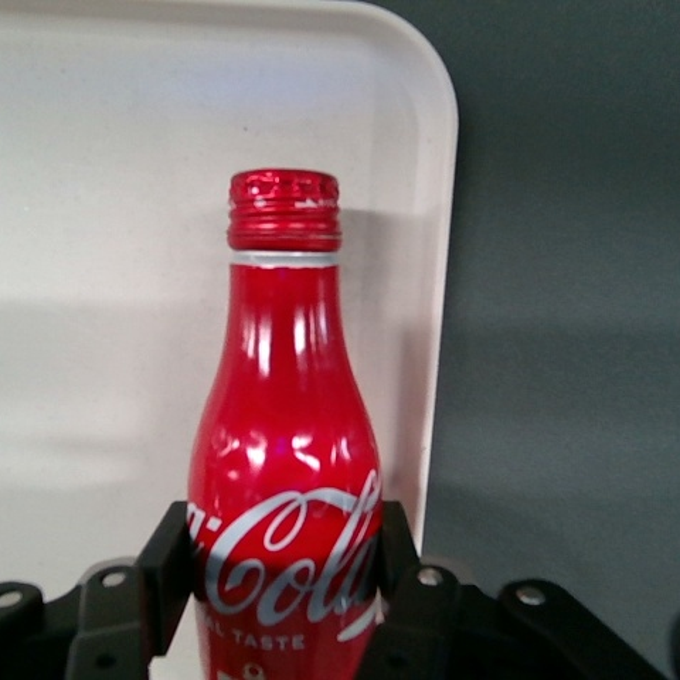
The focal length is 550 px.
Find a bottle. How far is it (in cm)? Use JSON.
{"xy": [284, 482], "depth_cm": 11.7}
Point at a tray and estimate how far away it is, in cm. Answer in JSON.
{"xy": [50, 148], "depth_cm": 17.4}
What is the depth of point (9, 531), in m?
0.190
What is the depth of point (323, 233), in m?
0.123
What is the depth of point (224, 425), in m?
0.123
